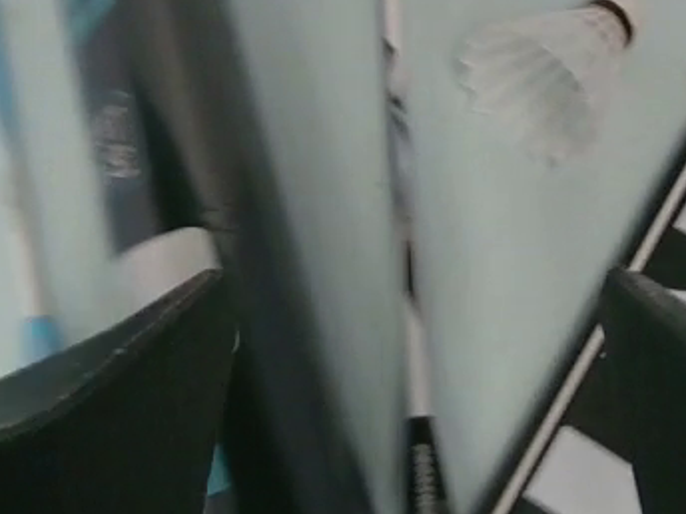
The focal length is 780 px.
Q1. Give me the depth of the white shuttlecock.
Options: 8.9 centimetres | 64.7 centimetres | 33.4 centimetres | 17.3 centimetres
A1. 33.4 centimetres

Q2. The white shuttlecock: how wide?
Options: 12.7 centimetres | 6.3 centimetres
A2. 6.3 centimetres

